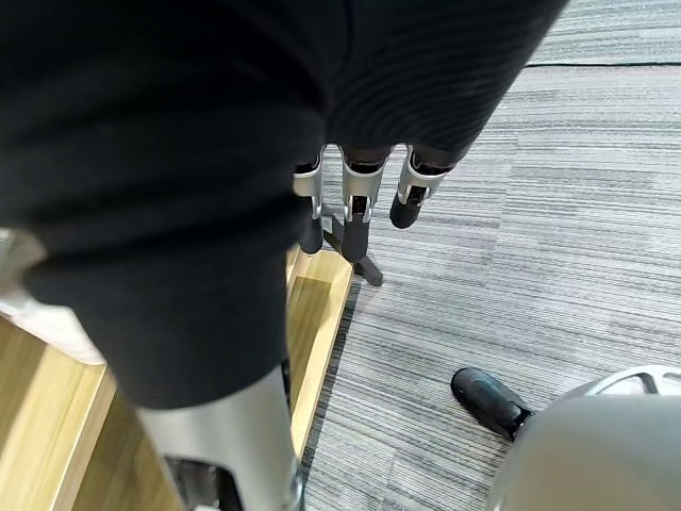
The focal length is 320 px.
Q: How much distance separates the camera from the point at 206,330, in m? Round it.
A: 0.05 m
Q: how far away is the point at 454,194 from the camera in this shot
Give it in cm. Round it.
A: 61 cm
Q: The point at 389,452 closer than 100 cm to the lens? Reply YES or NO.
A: YES
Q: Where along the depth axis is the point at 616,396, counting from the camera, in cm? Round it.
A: 17 cm
